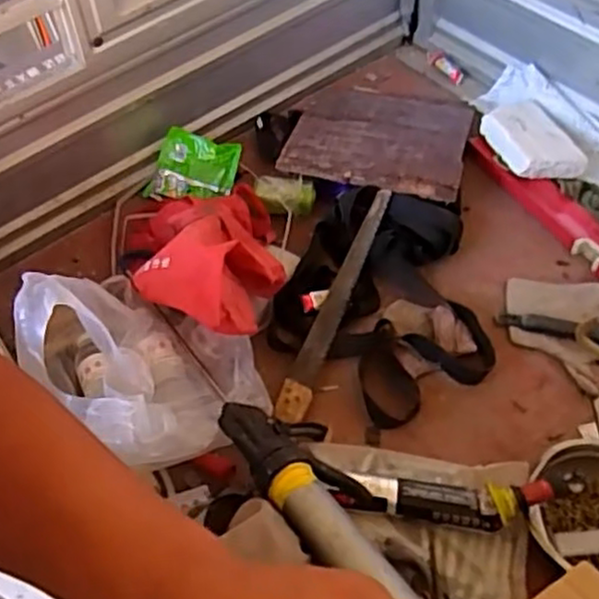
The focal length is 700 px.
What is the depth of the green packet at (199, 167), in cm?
126.0
